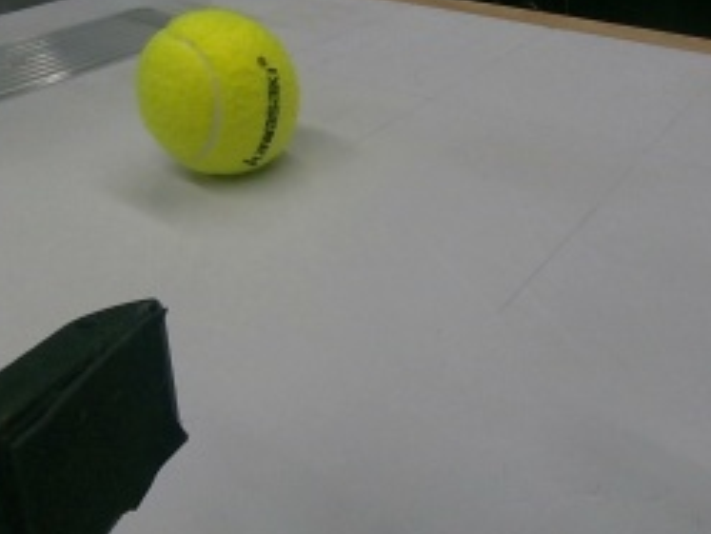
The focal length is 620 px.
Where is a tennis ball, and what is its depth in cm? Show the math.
Position in the image: (218, 84)
Endpoints: (218, 9), (218, 172)
Span in the image = 172 − 9 = 163 px
Actual span ≈ 6.3 cm
Depth = focal length × actual span / span in the image = 620 × 6.3 / 163 = 24.0 cm
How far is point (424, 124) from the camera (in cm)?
31.1
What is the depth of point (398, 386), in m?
0.178
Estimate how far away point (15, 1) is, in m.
0.351
